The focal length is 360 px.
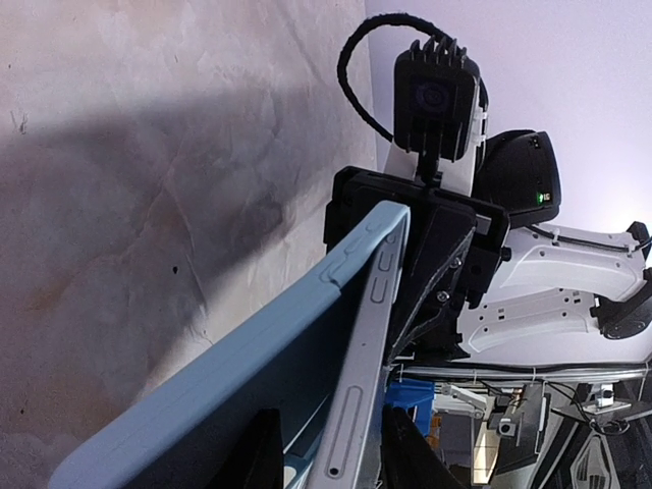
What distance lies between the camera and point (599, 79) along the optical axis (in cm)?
46.8

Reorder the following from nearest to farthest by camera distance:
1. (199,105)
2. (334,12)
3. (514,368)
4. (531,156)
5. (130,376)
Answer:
(130,376)
(199,105)
(531,156)
(334,12)
(514,368)

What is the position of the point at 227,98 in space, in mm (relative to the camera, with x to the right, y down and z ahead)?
(-49, -73, 163)

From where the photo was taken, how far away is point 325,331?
0.094 meters

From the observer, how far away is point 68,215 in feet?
0.281

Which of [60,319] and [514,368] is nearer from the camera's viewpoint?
[60,319]

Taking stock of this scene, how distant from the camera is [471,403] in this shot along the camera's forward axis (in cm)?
124.2

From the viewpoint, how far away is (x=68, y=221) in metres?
0.086

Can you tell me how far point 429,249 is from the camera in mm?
155

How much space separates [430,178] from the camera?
18.9 centimetres

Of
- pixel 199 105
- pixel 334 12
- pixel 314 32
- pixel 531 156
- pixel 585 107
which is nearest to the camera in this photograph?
pixel 199 105

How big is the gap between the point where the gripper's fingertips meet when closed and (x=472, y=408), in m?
1.415

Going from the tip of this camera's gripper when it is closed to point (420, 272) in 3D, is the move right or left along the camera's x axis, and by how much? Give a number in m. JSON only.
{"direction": "right", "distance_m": 0.038}

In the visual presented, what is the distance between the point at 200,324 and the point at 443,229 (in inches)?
4.67

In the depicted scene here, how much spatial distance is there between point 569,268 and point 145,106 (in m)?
0.343

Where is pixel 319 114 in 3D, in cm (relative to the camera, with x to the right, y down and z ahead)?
(-0.7, -11.3, 29.7)

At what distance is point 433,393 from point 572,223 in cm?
48.2

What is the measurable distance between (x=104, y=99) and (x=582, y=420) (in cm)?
96.1

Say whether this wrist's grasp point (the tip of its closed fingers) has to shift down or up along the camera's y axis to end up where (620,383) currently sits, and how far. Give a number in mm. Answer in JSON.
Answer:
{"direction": "down", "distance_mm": 301}

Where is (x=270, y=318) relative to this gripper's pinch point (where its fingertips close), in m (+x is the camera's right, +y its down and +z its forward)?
(-0.014, -0.034, -0.014)

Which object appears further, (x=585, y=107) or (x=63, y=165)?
(x=585, y=107)

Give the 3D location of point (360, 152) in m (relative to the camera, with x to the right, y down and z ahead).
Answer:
(0.044, -0.122, 0.462)

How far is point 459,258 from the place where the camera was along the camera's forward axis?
0.540 feet

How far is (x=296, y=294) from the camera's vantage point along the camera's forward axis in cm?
8.8

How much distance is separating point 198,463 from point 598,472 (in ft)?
13.817

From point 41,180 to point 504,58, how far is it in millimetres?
652

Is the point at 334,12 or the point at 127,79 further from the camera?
the point at 334,12
